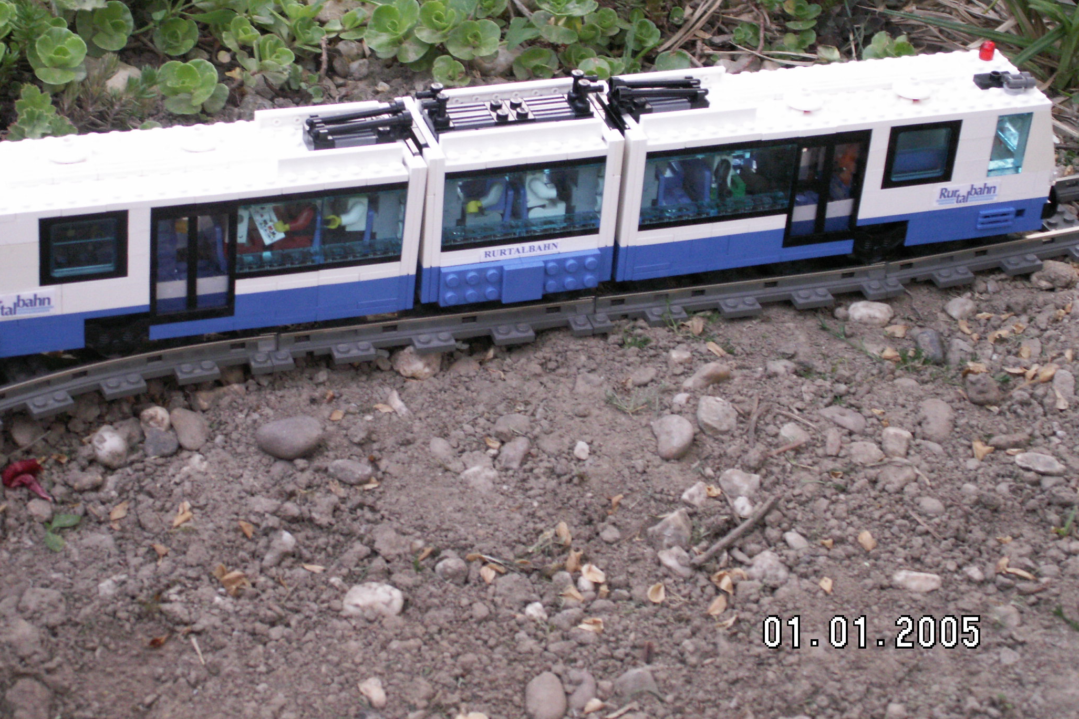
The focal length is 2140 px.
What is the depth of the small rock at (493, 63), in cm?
103.1
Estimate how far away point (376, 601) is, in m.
0.697
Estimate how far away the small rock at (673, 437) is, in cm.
78.6
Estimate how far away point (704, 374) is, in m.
0.838
